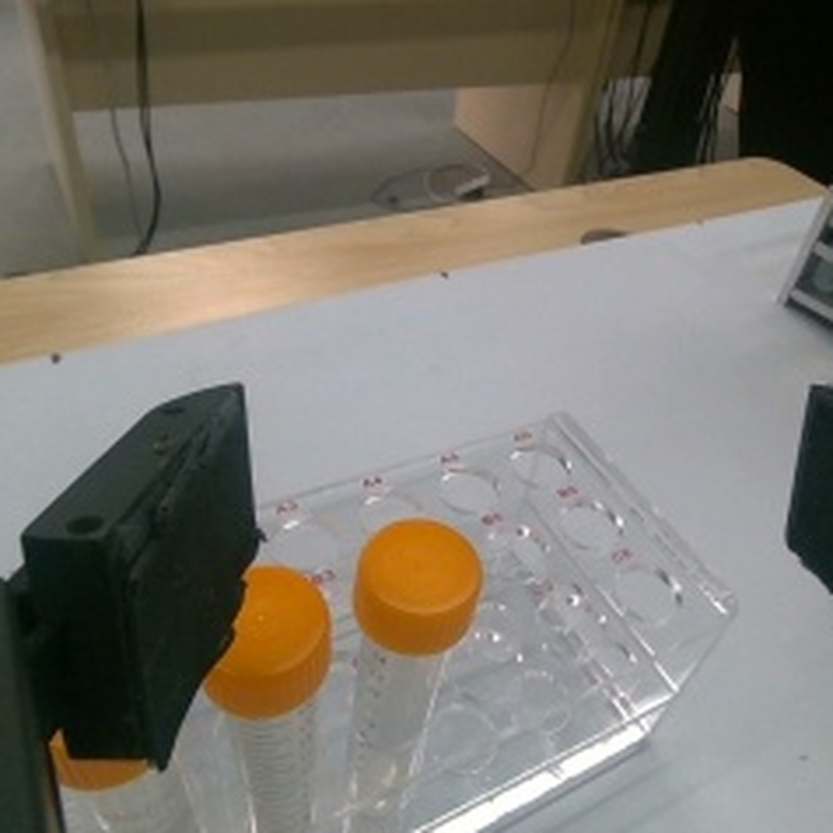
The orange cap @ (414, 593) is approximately 0.02 meters in width.
